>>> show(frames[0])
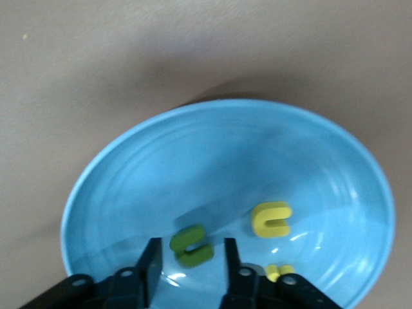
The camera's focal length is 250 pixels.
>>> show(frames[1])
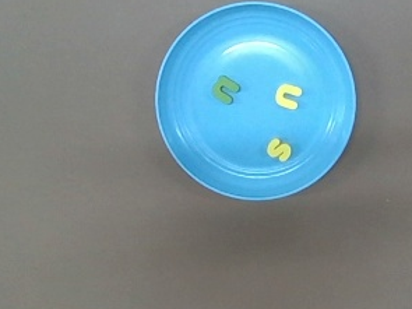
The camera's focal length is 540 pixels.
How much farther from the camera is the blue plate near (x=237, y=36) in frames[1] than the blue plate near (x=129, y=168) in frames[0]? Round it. 39 cm
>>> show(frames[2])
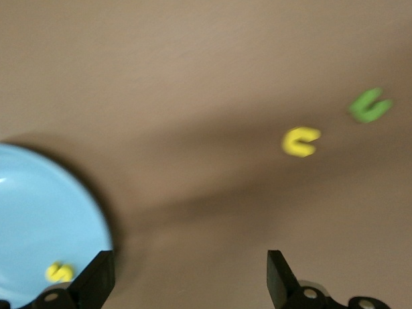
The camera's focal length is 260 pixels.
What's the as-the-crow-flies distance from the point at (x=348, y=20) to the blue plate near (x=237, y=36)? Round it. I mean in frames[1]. 11 cm
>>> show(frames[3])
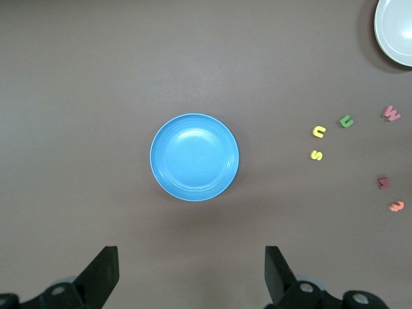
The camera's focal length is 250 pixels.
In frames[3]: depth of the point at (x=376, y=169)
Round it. 58 cm
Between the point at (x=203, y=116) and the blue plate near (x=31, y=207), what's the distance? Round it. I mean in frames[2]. 19 cm
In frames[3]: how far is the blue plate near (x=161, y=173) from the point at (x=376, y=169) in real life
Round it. 50 cm
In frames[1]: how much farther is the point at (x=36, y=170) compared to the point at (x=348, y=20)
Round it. 9 cm
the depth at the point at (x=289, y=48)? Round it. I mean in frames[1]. 53 cm
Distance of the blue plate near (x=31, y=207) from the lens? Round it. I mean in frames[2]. 25 cm
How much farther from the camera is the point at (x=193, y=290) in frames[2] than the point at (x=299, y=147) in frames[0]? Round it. 14 cm
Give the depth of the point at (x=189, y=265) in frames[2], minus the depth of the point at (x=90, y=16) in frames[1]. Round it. -29 cm
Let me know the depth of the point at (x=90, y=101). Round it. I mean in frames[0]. 13 cm
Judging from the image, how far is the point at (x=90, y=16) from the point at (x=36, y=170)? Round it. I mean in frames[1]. 18 cm
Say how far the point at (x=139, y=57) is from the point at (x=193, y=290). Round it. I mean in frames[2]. 24 cm
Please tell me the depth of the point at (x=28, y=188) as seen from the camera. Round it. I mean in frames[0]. 15 cm
